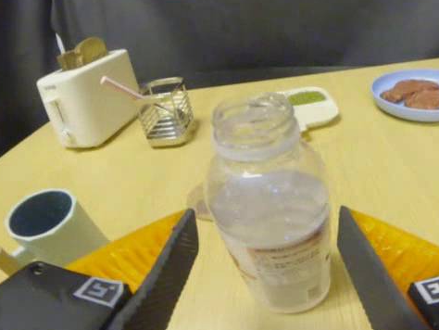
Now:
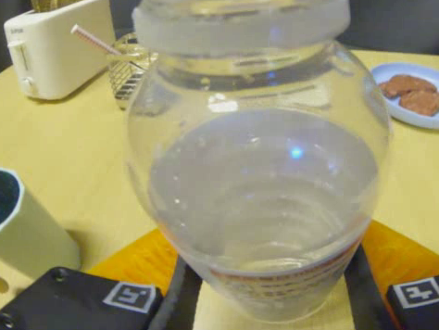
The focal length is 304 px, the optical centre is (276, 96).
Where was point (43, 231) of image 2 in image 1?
[88, 236]
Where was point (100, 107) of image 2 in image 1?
[134, 148]
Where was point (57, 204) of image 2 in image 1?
[103, 223]
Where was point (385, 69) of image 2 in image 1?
[388, 78]
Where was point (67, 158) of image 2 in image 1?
[111, 191]
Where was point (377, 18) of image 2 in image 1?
[375, 35]
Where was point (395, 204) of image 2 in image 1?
[412, 197]
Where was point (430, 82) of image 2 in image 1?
[433, 82]
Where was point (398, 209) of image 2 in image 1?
[417, 201]
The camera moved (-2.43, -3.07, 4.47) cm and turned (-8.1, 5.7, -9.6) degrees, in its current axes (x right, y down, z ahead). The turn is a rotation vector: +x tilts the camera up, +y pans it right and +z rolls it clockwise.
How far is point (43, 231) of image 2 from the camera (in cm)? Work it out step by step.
Same point in image 1: (88, 236)
Lens distortion: too large to triangulate
Depth ≈ 14.5 cm
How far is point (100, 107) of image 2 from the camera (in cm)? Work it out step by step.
Same point in image 1: (134, 148)
Lens distortion: too large to triangulate
Depth ≈ 42.7 cm
